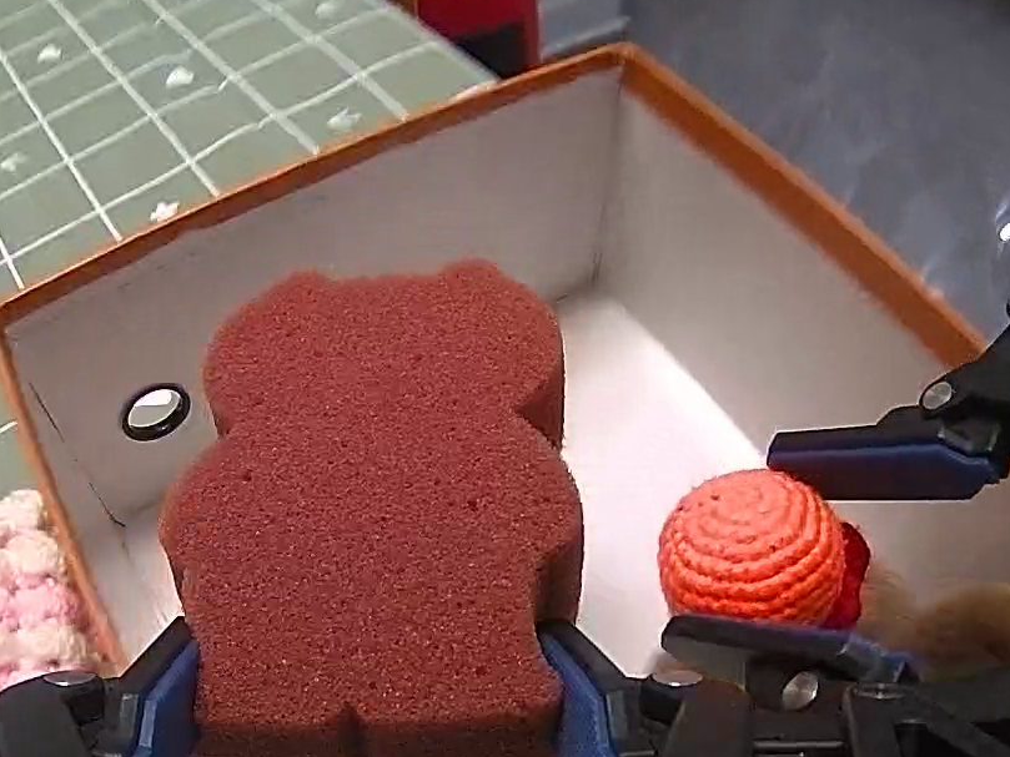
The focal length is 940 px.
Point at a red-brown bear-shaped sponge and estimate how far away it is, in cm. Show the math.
Location: (373, 544)
Edges: (164, 546), (580, 516)
Size in pixels = √((580 − 164)² + (546 − 516)²) = 417 px
Actual size ≈ 6.9 cm
Distance = focal length × actual size ÷ size in pixels = 940 × 6.9 ÷ 417 = 15.6 cm
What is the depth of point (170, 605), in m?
0.300
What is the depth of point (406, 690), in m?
0.130
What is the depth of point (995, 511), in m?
0.214
